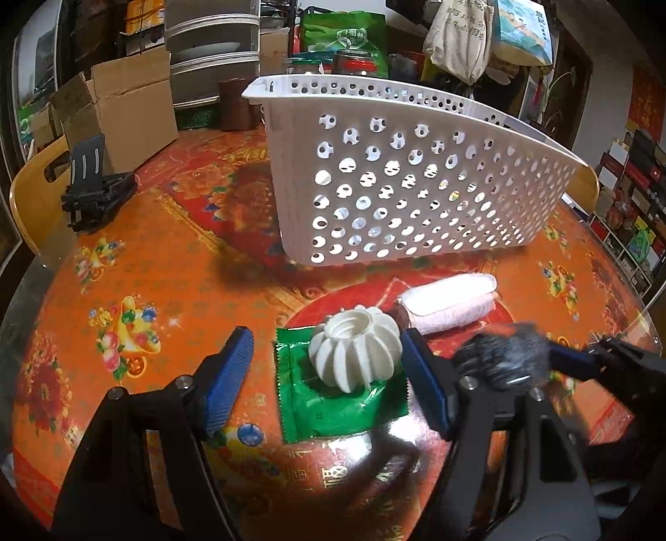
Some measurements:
Operator: The point at <207, 164> — depth? Answer in centimetres. Answer in JSON.
Robot: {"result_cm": 32.5}
Operator: Let me know the depth of the point at <274, 78>. Answer in centimetres. Answer in JSON.
Robot: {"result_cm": 21.7}
Operator: please estimate depth for the point at <473, 88>
Answer in centimetres. Answer in JSON.
Robot: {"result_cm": 68.6}
Operator: Say the depth of the point at <293, 393>. Answer in centimetres. Answer in JSON.
Robot: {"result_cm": 11.7}
Operator: How far away does the point at <323, 276> sit from the point where this was shot? Answer in centimetres. Answer in JSON.
Robot: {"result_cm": 18.9}
Operator: Is the point at <230, 326> nearer the camera than the point at <343, 424>, or is it the reverse? Answer in JSON.
Robot: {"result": "point at <343, 424>"}
